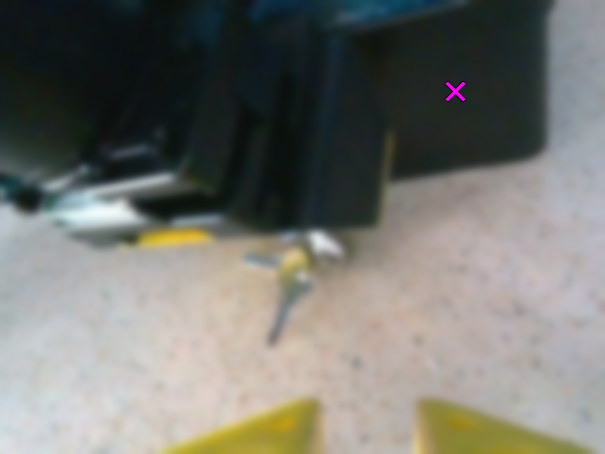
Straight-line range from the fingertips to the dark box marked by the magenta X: 118 mm.
